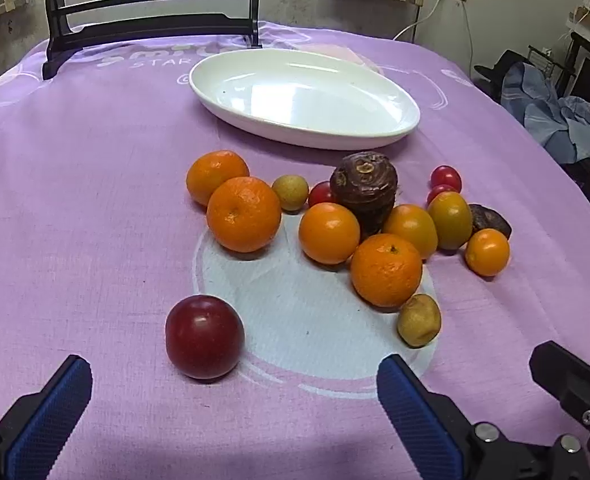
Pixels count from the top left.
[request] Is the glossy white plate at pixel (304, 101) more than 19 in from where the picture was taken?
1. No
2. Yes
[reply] 1
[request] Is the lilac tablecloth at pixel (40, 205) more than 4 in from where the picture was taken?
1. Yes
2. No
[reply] 1
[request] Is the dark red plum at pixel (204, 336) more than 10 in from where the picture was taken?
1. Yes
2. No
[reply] 2
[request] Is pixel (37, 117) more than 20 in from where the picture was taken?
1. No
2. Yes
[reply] 1
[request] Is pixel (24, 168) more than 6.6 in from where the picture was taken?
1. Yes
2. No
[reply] 1
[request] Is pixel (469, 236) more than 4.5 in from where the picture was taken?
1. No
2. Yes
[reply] 2
